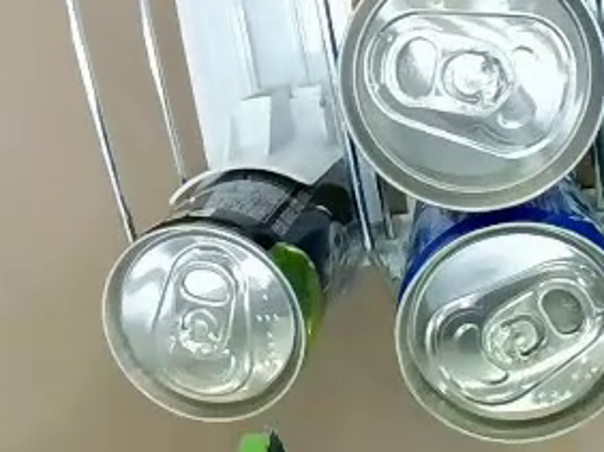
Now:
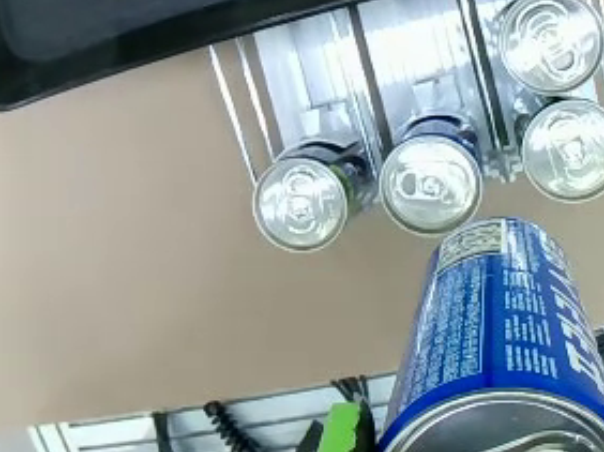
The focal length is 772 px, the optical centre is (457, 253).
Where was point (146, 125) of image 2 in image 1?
out of view
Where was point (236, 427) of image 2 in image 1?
out of view
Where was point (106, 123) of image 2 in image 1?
out of view
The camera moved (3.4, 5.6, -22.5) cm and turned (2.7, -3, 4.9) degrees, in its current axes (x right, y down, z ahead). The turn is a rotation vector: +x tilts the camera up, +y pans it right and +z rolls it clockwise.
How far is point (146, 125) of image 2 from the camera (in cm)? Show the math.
Same point in image 1: out of view, so can't triangulate
Estimated depth: about 52.7 cm
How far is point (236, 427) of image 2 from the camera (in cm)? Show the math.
Same point in image 1: out of view, so can't triangulate
Estimated depth: about 75.7 cm
